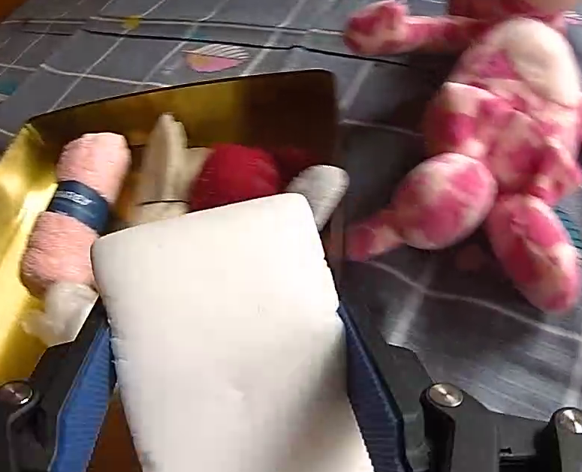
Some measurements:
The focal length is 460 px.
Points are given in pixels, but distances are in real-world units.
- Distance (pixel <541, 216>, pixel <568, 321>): 6.6cm
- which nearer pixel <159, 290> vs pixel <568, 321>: pixel <159, 290>
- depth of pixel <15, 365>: 26.9cm
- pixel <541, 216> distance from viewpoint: 20.4cm
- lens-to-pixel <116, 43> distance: 48.9cm
